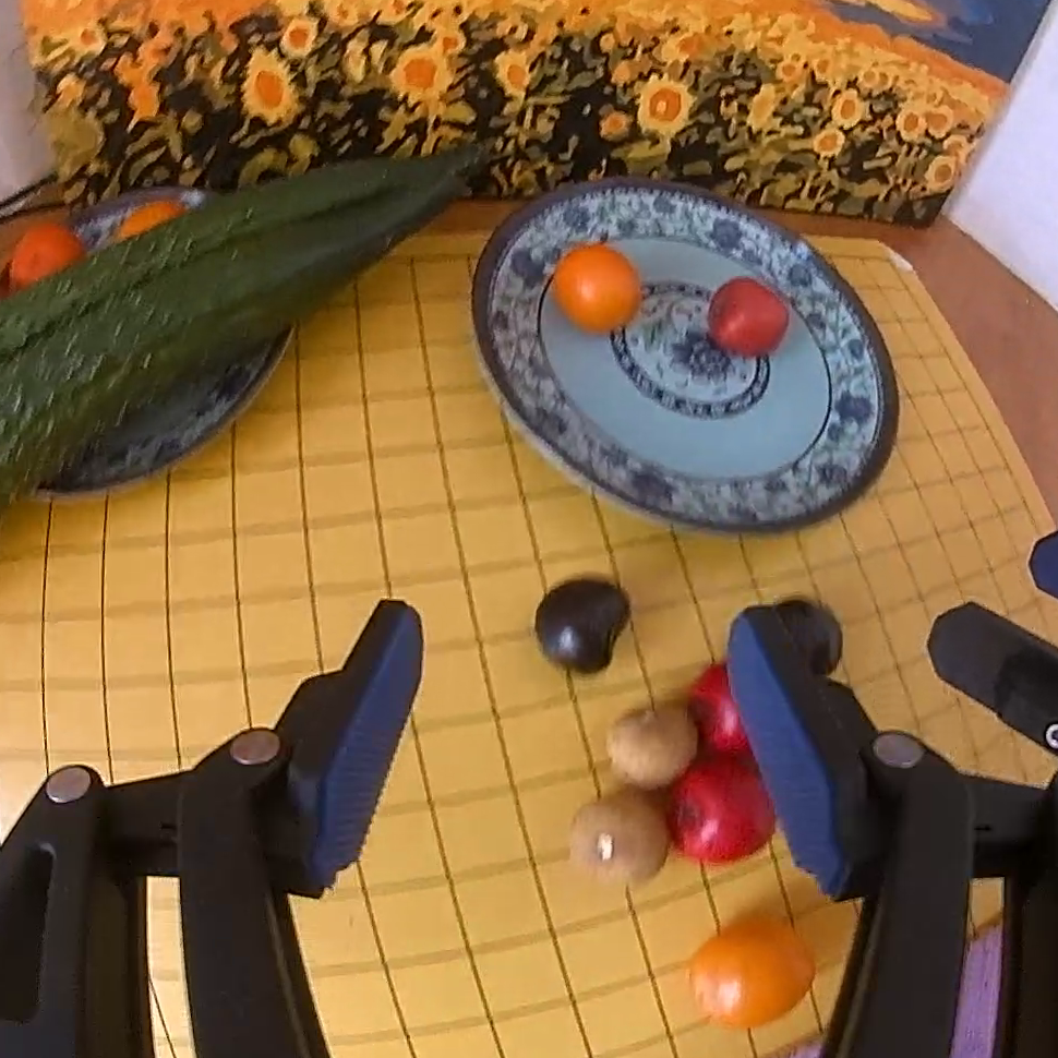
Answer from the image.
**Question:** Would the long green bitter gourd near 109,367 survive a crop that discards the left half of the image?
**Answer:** no

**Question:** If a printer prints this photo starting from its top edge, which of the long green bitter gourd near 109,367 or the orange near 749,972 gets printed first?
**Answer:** the long green bitter gourd

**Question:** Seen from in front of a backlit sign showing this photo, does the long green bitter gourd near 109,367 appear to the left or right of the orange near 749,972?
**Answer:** left

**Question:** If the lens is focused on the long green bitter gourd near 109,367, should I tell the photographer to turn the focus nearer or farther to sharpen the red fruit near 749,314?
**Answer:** farther

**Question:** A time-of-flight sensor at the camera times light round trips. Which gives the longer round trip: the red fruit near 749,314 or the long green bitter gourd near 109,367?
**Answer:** the red fruit

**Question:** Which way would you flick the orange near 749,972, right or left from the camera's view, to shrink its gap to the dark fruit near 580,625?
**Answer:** left

